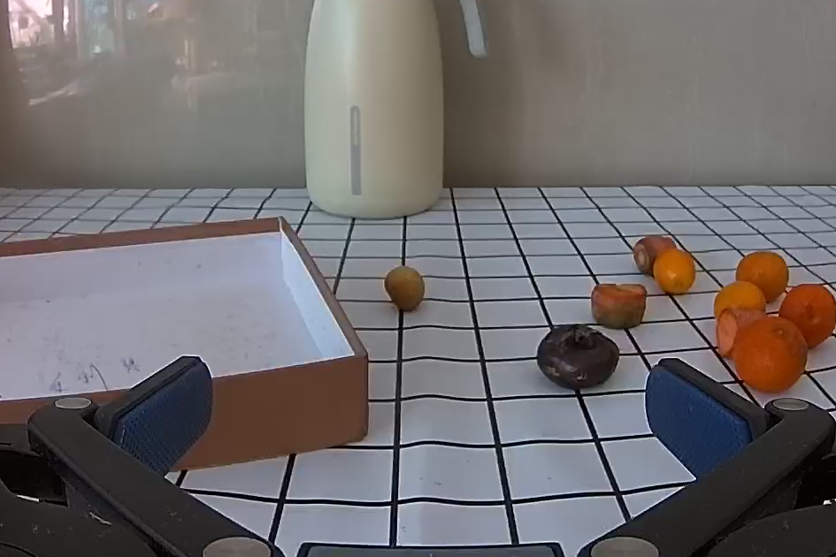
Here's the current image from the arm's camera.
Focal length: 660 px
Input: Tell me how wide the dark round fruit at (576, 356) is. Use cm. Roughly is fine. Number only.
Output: 4
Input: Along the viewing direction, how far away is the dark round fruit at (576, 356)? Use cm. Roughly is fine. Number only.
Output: 34
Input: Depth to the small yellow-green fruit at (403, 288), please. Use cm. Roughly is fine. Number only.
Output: 43
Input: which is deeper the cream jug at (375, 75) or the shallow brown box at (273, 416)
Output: cream jug
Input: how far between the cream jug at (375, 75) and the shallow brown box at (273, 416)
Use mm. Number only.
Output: 371
